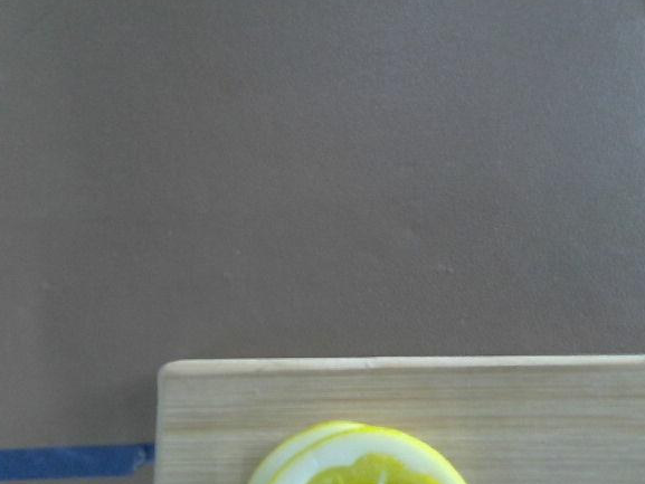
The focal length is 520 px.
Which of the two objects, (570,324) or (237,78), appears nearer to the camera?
(570,324)

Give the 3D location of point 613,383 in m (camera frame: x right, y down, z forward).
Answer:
(0.082, 0.040, 0.147)

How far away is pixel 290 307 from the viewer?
0.176 m

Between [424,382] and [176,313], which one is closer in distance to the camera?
[424,382]

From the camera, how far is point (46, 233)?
184 millimetres

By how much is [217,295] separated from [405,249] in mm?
66

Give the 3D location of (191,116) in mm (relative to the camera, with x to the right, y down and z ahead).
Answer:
(-48, -46, 190)

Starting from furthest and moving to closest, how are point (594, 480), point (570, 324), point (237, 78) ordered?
point (237, 78)
point (570, 324)
point (594, 480)

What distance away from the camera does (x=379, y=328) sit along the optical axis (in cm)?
17.3

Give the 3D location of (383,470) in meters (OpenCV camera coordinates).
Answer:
(0.016, 0.058, 0.132)

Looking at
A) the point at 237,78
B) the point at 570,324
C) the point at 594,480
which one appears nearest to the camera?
the point at 594,480

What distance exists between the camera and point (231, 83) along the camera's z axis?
0.628ft

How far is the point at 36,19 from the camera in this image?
0.200 metres

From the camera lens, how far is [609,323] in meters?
0.170

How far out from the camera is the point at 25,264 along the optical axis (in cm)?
18.3

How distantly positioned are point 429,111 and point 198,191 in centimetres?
8.8

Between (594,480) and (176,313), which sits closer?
(594,480)

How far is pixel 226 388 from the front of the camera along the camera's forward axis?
0.492 ft

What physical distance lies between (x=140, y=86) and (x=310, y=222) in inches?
3.28

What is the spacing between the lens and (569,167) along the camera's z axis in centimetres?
18.0

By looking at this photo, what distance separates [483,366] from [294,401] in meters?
0.055

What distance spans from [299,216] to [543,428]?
10.0 centimetres

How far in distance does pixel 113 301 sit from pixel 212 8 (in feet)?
0.381
